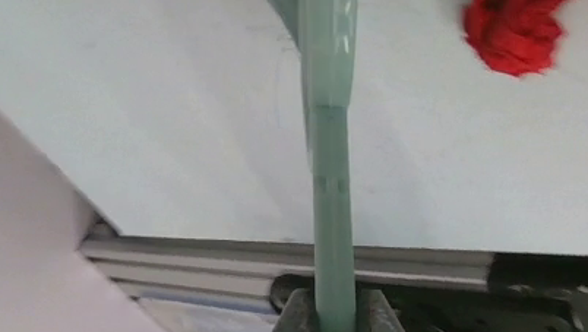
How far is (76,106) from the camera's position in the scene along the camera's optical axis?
0.378 metres

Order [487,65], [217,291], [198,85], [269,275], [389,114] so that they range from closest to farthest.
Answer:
[487,65]
[389,114]
[198,85]
[269,275]
[217,291]

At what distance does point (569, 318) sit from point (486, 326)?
0.170 ft

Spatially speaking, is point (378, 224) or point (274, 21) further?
point (378, 224)

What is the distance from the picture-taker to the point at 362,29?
0.242 metres

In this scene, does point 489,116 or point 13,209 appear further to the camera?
point 13,209

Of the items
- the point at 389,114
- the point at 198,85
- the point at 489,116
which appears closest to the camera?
the point at 489,116

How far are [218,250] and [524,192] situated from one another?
247 mm

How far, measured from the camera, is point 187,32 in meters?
0.289

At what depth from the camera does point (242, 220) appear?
15.46 inches

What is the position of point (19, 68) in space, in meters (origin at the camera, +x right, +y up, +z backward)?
(-0.153, 0.054, -0.375)

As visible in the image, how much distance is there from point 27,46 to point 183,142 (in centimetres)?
9.4

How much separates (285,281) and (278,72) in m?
0.183

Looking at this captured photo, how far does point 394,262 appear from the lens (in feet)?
1.177

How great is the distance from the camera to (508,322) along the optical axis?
33.3 centimetres

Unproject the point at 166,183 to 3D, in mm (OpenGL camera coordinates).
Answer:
(-78, -12, -401)

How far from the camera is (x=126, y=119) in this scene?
1.196 feet

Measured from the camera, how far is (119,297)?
585mm

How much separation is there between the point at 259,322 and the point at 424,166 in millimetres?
256

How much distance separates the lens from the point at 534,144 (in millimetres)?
242

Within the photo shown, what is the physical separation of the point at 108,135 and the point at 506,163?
23.6 cm

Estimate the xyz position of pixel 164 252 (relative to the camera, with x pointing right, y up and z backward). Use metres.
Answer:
(-0.097, -0.067, -0.485)

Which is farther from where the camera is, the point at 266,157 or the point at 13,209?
the point at 13,209
